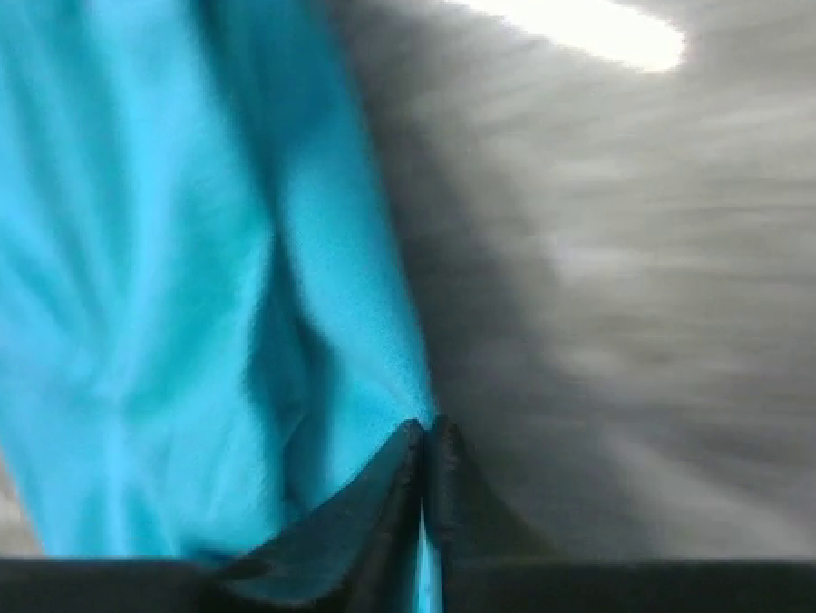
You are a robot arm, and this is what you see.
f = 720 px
Prompt: Should you shift left or right to be lined up with the teal cloth seen at column 120, row 184?
Response: left

Prompt: What is the depth gap between the gripper fingertips and the teal cloth seen at column 120, row 184, along the approach direction only in metres? Just the number.
Response: 0.076

